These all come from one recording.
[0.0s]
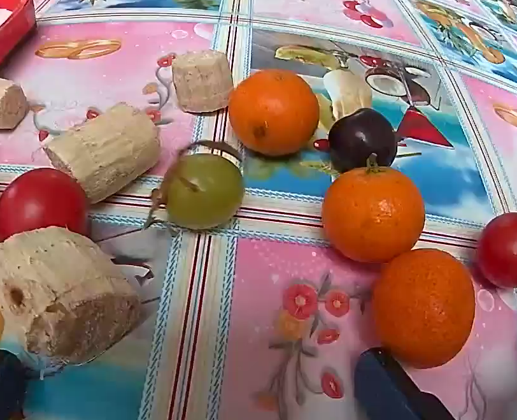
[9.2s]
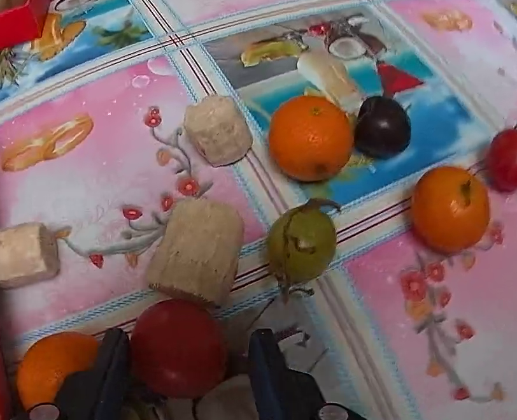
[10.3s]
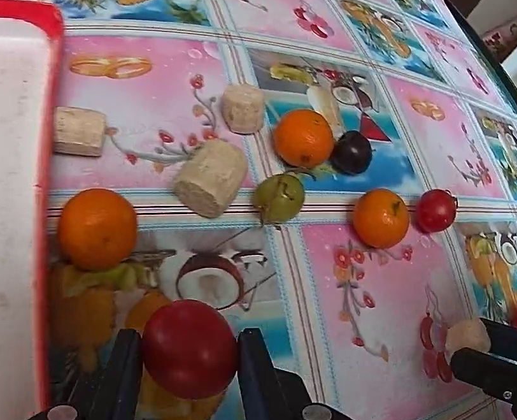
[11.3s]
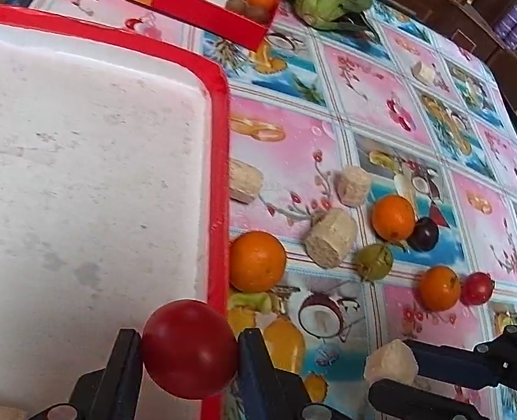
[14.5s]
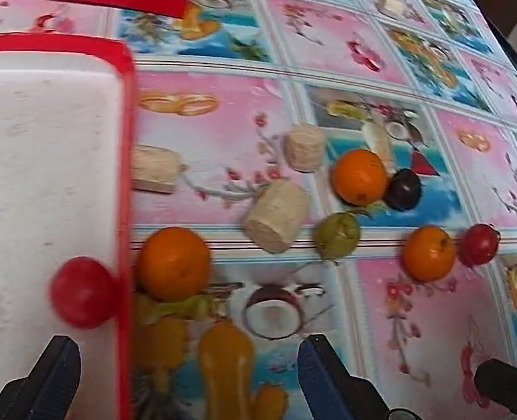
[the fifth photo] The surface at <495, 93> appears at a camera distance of 43.8 centimetres.
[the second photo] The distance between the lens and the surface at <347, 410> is 7.7 centimetres.
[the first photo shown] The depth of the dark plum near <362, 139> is 14.8 centimetres.
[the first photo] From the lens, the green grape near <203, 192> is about 12.3 centimetres away.
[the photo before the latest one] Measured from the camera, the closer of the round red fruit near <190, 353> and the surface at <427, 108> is the round red fruit near <190, 353>.
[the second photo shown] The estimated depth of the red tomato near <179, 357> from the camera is 10.6 centimetres.
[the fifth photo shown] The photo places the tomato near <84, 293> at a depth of 14.9 centimetres.
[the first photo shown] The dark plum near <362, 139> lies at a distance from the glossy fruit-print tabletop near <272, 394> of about 9.8 centimetres.
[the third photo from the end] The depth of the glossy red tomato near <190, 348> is 10.6 centimetres.
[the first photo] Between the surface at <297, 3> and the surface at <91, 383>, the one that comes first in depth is the surface at <91, 383>.
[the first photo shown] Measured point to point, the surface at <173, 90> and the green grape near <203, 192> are 8.1 centimetres apart.
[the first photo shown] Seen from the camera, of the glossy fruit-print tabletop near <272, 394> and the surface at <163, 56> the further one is the surface at <163, 56>.
